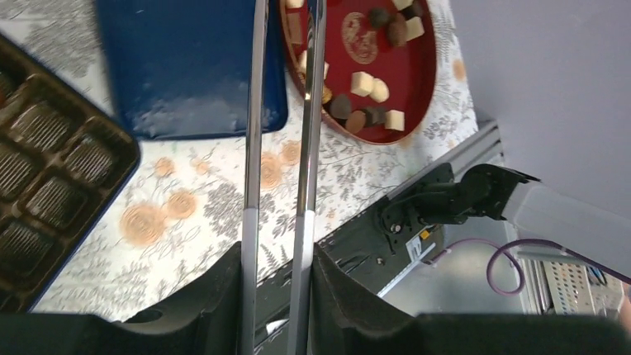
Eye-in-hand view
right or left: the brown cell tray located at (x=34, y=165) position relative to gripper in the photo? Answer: left
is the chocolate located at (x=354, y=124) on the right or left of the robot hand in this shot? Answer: right
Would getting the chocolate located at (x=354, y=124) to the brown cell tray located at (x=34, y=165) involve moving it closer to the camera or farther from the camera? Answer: closer
